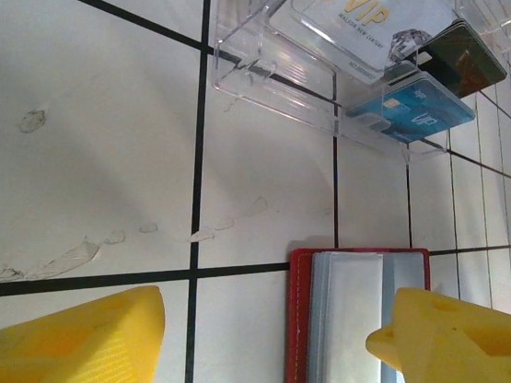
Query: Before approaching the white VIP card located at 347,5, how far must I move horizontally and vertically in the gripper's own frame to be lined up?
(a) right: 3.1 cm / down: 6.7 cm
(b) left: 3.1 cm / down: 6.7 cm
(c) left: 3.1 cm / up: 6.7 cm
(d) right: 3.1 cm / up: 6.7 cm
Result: (d) right: 3.1 cm / up: 6.7 cm
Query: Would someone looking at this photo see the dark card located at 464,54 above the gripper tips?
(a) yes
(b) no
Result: (a) yes
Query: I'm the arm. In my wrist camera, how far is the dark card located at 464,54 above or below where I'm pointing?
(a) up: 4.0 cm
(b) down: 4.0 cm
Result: (a) up: 4.0 cm
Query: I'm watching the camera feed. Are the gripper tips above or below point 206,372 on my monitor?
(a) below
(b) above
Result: (b) above
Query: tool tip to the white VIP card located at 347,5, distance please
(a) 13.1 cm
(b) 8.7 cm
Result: (a) 13.1 cm
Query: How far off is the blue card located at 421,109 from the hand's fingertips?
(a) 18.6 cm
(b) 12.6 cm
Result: (a) 18.6 cm
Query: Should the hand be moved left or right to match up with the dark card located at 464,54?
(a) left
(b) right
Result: (b) right
